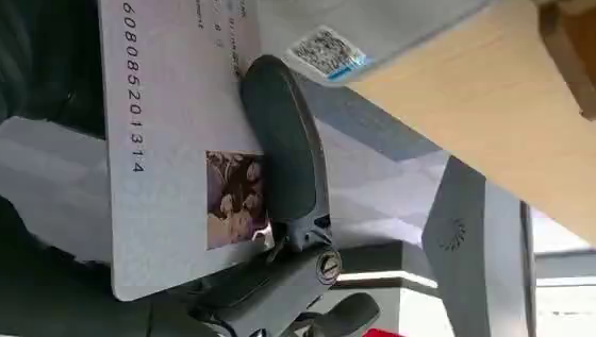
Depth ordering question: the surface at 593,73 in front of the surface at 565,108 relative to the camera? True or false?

true

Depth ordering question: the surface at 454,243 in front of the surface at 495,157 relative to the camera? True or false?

false

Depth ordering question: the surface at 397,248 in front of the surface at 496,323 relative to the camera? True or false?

false

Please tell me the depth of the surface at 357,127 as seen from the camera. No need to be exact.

182 centimeters

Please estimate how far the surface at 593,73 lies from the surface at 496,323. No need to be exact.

117 centimeters

